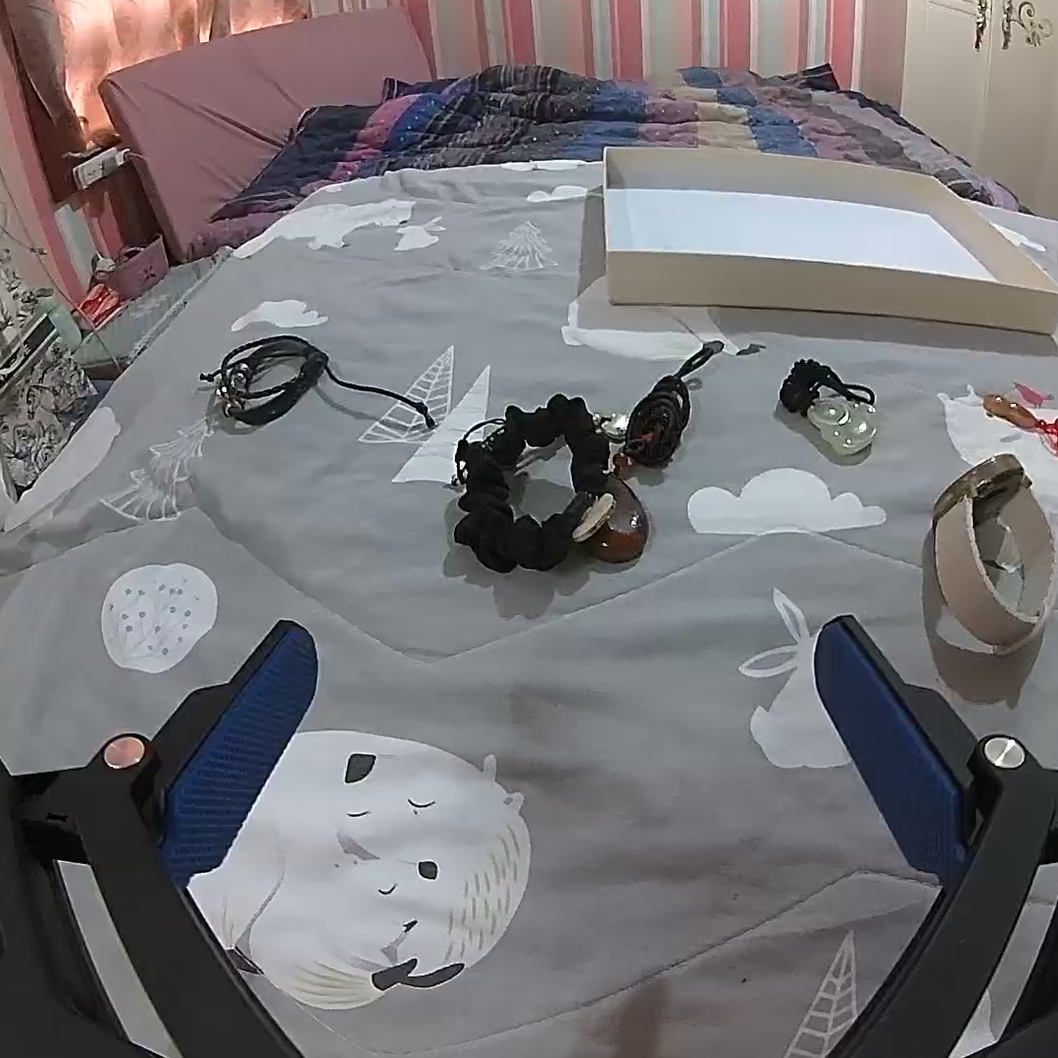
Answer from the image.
From this photo, how wide is the black scrunchie at (504, 541)? [inches] Reply in plain English. Probably around 2 in.
So how far away from us is the striped blanket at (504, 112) in this picture? [inches] Reply in plain English. Close to 66 in.
Which is more close to camera, the white box at (700, 226) or the white-strapped watch? Reply in plain English. Should be the white-strapped watch.
